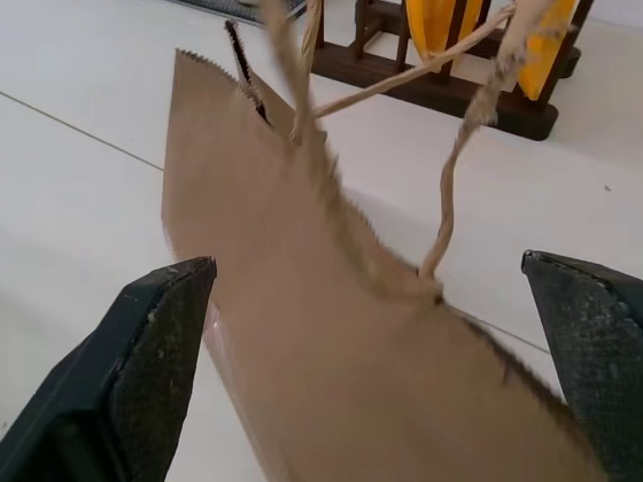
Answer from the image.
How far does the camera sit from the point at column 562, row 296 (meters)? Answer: around 0.089 m
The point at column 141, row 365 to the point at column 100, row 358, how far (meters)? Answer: around 0.006 m
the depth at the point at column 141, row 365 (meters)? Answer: around 0.066 m
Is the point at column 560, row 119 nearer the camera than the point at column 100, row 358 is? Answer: no
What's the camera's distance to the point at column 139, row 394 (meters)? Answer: around 0.066 m
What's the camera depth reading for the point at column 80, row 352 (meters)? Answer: around 0.065 m
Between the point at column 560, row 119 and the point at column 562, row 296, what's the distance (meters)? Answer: around 0.330 m
